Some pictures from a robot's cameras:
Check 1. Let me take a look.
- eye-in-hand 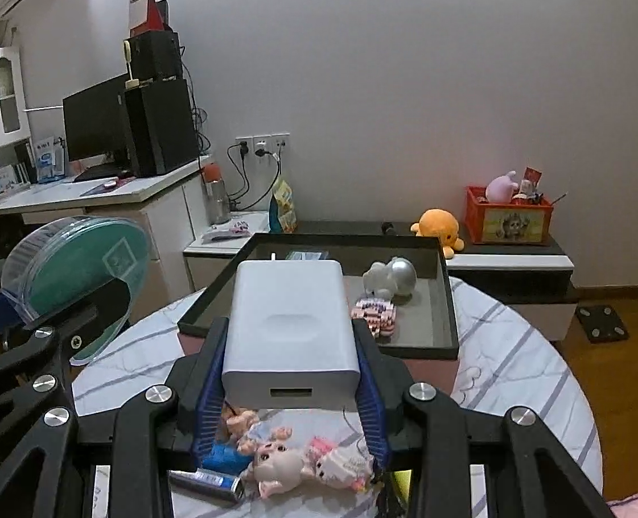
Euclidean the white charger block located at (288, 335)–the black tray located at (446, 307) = 295 mm
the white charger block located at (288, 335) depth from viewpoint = 104 mm
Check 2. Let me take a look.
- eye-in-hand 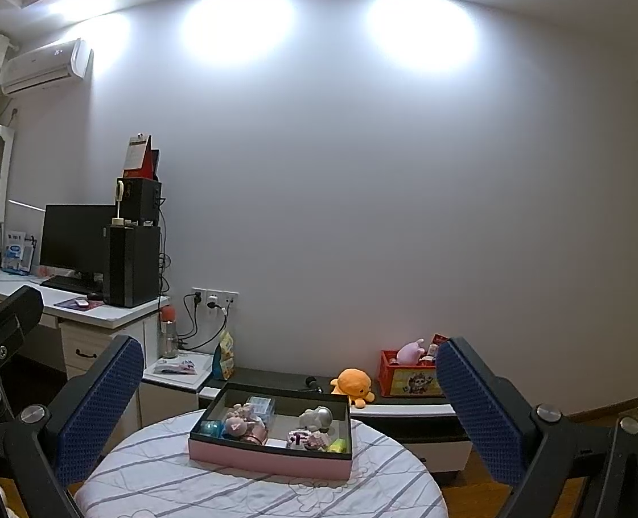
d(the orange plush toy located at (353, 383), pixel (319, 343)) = 335 mm
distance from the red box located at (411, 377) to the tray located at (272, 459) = 1091 mm
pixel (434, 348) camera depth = 1598 mm
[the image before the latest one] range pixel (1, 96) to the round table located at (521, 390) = 2709 mm
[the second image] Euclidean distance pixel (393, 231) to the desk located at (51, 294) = 1699 mm
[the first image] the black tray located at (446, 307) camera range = 358 mm
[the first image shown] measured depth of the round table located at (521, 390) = 282 mm
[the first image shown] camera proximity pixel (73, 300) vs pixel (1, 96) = pixel (73, 300)
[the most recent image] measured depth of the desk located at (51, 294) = 1343 mm
